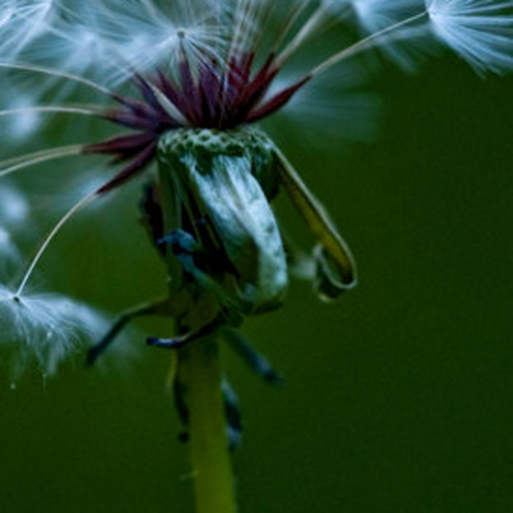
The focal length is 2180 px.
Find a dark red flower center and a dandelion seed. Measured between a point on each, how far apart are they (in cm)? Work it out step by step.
Dark red flower center: at (190, 105), depth ≈ 11.9 cm
Dandelion seed: at (167, 66), depth ≈ 12.3 cm
Difference in the image plane ≈ 0.3 cm
Depth difference = 12.3 - 11.9 = 0.4 cm
Straight-line distance = √(difference in the image plane² + depth difference²) = √(0.3² + 0.4²) = 0.5 cm
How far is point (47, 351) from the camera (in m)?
0.120
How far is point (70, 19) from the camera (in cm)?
13.0
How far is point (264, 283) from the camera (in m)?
0.111
